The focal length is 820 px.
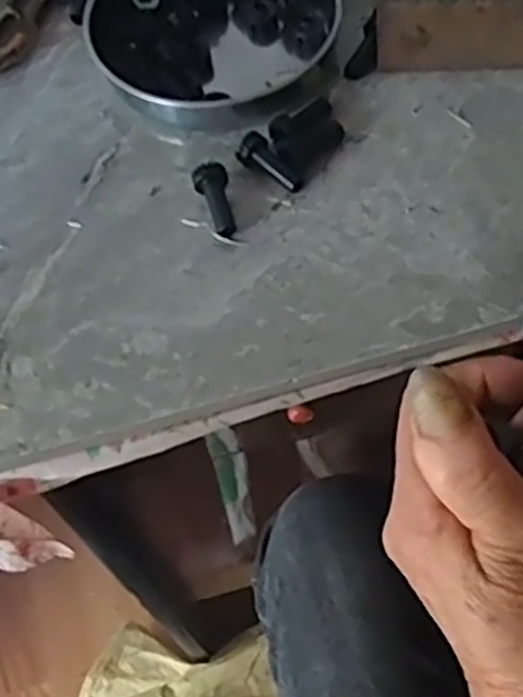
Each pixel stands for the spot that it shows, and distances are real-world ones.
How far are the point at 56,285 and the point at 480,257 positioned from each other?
21.2 cm

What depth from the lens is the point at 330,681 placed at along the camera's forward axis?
1.477ft

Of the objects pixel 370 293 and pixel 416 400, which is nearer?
pixel 416 400

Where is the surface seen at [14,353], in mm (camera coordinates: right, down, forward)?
(-117, 3, 402)

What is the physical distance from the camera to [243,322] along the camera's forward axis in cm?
39.8

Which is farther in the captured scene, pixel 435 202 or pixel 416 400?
pixel 435 202

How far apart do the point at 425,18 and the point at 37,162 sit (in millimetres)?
231

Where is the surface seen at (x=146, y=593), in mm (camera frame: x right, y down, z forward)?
(-149, 322, 1066)

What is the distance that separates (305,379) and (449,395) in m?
0.16

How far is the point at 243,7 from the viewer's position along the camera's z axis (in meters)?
0.51

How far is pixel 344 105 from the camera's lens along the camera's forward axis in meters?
0.47

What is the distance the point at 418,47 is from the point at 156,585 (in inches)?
31.46

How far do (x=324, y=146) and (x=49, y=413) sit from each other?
19.9 cm

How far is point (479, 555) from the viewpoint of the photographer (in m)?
0.23

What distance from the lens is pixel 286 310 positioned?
399 millimetres

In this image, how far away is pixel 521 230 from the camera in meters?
0.41

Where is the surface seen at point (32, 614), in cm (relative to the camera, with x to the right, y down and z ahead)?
(-31.8, 37.3, 114.7)

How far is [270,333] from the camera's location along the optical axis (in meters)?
0.39

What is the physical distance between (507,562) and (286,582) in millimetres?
301

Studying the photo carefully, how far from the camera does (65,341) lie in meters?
0.40
